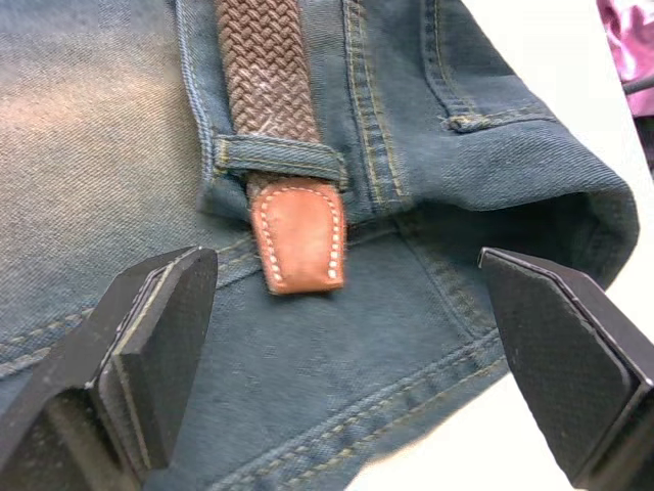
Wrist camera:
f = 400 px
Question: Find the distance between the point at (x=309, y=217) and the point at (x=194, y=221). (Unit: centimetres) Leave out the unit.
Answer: 3.4

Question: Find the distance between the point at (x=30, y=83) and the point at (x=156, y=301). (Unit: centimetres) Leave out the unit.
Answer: 9.0

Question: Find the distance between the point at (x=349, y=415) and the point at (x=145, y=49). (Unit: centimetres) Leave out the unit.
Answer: 12.9

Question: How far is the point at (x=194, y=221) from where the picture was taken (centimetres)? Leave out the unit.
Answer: 11.7

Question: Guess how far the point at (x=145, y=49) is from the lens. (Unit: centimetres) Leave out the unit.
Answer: 12.6

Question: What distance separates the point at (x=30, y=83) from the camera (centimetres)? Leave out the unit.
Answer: 11.2

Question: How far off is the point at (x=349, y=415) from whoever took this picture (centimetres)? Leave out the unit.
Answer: 11.6

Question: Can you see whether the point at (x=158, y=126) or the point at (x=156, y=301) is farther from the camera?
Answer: point at (x=158, y=126)

